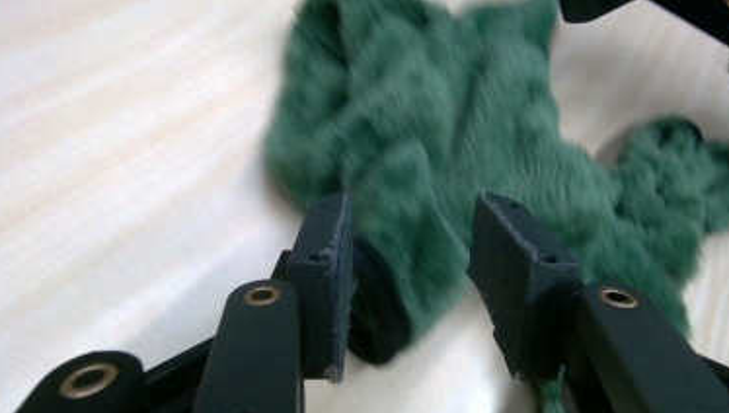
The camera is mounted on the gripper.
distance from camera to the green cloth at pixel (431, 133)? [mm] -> 173 mm
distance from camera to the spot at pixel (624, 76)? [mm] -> 292 mm
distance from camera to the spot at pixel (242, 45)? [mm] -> 232 mm
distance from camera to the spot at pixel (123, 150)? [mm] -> 185 mm
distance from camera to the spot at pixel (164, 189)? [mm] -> 180 mm
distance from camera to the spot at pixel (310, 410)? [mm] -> 149 mm
